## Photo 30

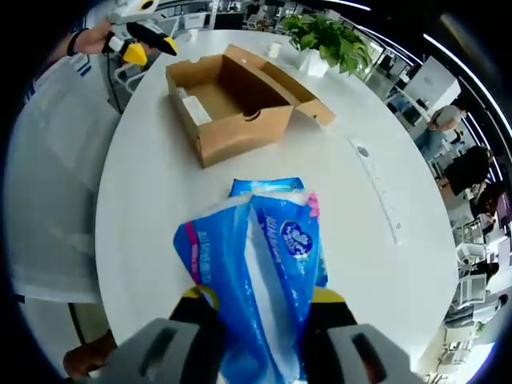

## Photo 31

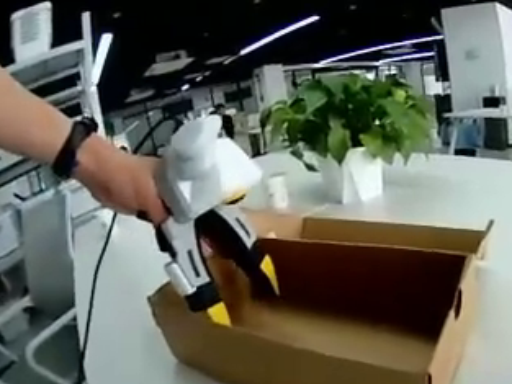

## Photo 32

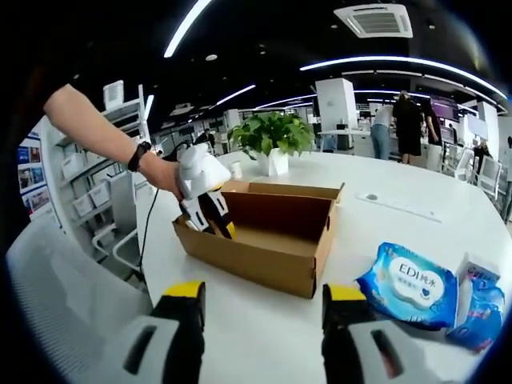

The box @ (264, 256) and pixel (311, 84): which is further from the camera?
The farther one is pixel (311, 84).
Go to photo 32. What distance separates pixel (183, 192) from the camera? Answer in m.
Pixel (183, 192) sits about 0.251 meters away.
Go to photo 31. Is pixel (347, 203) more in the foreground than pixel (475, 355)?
No
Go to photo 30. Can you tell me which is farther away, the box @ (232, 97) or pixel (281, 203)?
I'd go with the box @ (232, 97).
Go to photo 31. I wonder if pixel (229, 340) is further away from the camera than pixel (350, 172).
No
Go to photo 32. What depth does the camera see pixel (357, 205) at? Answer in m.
Roughly 0.421 meters from the viewpoint.
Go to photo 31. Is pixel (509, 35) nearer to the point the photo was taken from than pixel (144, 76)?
Yes
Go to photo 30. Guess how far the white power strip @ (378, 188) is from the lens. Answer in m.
It's about 0.325 meters away.
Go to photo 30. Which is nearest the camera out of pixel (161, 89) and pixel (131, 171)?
Pixel (131, 171) is nearer.
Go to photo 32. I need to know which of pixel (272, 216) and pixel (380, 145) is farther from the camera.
Pixel (380, 145) is further away.
